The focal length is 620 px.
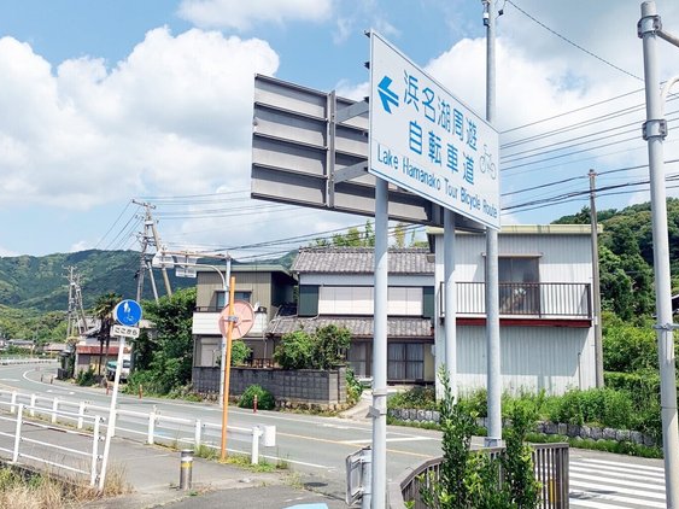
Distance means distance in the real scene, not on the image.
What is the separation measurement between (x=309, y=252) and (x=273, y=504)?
27.3 metres

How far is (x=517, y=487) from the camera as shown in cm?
513

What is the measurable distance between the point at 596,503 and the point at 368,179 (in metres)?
7.49

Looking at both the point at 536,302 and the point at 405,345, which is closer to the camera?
the point at 536,302

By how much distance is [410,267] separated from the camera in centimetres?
3305

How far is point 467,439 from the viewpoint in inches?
189

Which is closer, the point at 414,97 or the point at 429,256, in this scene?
the point at 414,97

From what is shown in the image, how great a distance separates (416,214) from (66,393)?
116 ft

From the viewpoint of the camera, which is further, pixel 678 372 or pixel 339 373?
pixel 339 373

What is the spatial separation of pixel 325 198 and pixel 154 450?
10.2 metres

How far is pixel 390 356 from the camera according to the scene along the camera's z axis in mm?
29720

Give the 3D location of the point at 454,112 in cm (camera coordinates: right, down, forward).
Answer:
(104, -128, 556)

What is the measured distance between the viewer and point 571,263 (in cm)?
2155

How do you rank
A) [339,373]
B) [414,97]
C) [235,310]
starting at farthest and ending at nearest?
1. [339,373]
2. [235,310]
3. [414,97]

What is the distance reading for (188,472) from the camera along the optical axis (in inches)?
373

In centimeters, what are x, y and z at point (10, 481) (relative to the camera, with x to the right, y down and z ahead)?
(-512, 354, 999)

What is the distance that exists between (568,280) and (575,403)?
560cm

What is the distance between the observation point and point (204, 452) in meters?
12.7

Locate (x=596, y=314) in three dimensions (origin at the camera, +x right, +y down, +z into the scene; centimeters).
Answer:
(835, 194, 1971)

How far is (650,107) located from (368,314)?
1096 inches

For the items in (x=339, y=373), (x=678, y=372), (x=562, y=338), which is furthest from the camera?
(x=339, y=373)

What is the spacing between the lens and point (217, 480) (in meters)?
10.1

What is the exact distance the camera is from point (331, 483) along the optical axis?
1031cm
